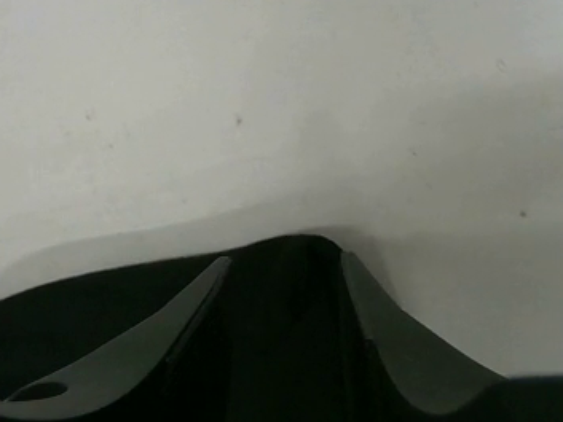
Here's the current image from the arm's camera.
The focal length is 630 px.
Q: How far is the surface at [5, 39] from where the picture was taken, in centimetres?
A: It's 27.1 centimetres away.
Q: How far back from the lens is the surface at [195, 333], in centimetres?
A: It's about 9.9 centimetres away.
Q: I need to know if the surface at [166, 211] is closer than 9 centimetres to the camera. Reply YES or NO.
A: NO.
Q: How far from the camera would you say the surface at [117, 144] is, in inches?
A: 9.5 inches.
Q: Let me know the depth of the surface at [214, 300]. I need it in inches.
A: I'd say 4.5 inches.
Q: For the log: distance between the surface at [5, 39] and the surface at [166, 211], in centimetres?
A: Estimated: 11.4 centimetres.
